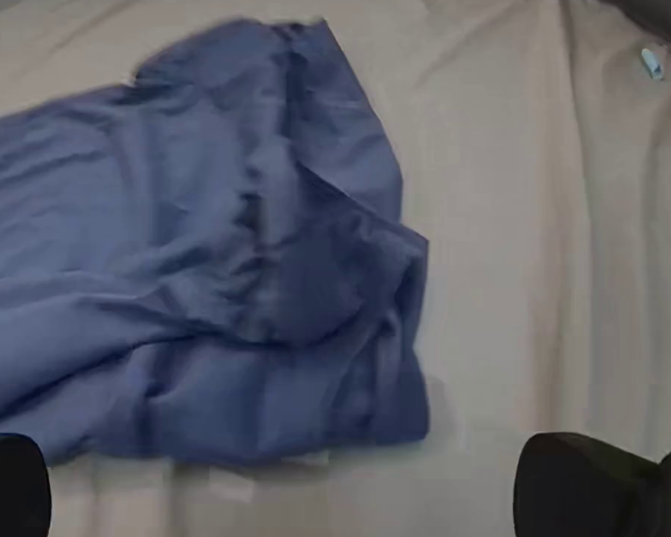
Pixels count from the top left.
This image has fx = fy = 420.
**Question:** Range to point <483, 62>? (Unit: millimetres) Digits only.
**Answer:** 362

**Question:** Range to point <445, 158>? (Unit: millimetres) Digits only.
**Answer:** 279

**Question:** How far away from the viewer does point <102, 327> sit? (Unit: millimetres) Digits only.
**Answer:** 170

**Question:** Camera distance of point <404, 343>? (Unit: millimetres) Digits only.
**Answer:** 186

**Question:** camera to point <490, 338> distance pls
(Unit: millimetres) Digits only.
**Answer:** 201

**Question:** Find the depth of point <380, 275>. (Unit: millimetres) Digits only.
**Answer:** 192

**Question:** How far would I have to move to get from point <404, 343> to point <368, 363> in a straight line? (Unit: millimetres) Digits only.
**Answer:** 20

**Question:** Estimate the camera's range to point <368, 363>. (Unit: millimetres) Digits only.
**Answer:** 177

